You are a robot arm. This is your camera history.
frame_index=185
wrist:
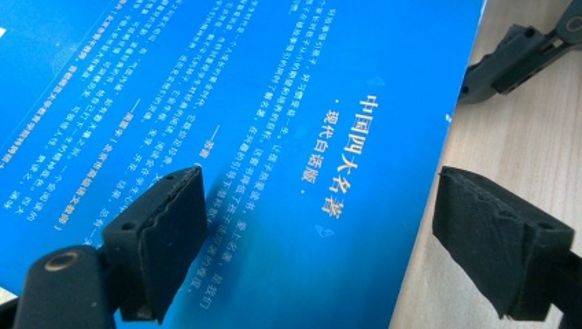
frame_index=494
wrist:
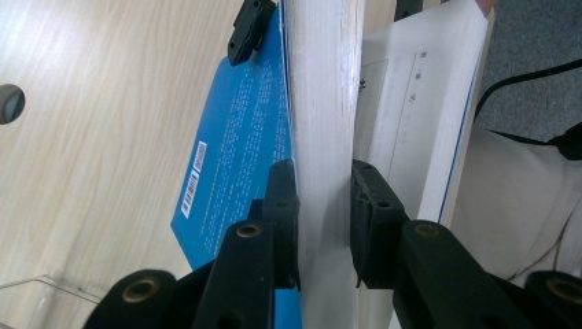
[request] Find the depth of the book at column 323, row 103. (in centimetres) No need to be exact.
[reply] The distance from the camera to the book at column 323, row 103 comes out to 9 cm.
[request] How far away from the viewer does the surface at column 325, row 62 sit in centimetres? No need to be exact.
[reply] The depth of the surface at column 325, row 62 is 8 cm.
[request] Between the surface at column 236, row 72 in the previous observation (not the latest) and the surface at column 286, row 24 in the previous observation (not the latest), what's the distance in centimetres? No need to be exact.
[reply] The direct distance between the surface at column 236, row 72 in the previous observation (not the latest) and the surface at column 286, row 24 in the previous observation (not the latest) works out to 3 cm.
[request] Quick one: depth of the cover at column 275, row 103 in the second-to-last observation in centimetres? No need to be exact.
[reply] The depth of the cover at column 275, row 103 in the second-to-last observation is 10 cm.
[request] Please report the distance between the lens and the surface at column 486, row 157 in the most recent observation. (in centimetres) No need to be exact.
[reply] The estimated depth of the surface at column 486, row 157 in the most recent observation from the camera is 35 cm.
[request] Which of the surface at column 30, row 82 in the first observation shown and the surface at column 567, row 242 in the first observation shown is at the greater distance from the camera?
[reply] Looking at the surface at column 30, row 82 in the first observation shown and the surface at column 567, row 242 in the first observation shown, the one further back is the surface at column 30, row 82 in the first observation shown.
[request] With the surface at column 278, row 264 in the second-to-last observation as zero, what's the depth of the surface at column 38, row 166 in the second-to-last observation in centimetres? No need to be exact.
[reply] Along the viewing axis, the surface at column 38, row 166 in the second-to-last observation lies beyond the surface at column 278, row 264 in the second-to-last observation by 2 cm.
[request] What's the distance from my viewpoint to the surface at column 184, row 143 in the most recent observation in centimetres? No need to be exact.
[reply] The image puts the surface at column 184, row 143 in the most recent observation at a depth of 33 cm.
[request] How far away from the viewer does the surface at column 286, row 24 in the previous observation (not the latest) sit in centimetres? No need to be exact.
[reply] The z-distance from the camera to the surface at column 286, row 24 in the previous observation (not the latest) is 11 cm.
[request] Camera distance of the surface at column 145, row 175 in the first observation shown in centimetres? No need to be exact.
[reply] The distance from the camera to the surface at column 145, row 175 in the first observation shown is 10 cm.
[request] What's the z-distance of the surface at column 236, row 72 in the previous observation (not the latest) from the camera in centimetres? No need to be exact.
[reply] The depth of the surface at column 236, row 72 in the previous observation (not the latest) is 11 cm.
